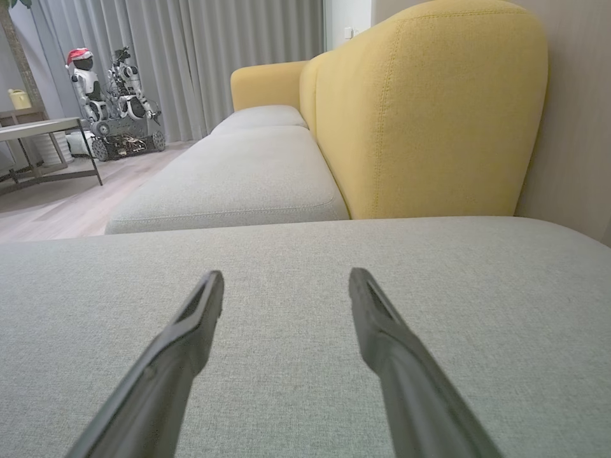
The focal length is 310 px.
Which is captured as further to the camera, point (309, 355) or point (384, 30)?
point (384, 30)

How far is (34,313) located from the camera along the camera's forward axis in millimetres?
301

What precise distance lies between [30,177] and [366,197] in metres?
3.09

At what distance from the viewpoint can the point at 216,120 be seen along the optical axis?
3.69m

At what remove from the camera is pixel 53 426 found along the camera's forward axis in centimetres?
19.7

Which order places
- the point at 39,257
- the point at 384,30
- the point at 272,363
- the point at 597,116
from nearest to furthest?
the point at 272,363, the point at 39,257, the point at 597,116, the point at 384,30

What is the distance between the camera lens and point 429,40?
0.53 m

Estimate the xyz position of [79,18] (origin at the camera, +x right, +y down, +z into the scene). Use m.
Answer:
(-2.363, -2.217, 3.192)

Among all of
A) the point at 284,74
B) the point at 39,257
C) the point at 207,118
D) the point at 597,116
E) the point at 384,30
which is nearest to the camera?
the point at 39,257

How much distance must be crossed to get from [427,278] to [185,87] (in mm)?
3891

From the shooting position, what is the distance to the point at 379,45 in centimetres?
58.0

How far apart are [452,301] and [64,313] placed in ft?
1.28

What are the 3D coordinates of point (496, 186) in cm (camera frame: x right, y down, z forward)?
(35.8, -7.9, 62.2)

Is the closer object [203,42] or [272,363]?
[272,363]

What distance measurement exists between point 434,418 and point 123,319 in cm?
31.0

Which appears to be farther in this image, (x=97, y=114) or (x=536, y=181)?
(x=97, y=114)

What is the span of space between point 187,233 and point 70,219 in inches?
62.25

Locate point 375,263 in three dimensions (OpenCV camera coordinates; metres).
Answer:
(0.079, 0.040, 0.364)

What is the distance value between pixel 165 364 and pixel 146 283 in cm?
31.4

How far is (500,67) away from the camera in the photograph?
1.755 ft

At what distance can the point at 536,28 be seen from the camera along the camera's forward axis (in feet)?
1.75

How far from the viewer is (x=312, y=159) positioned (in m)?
0.97

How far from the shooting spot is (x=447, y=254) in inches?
15.12
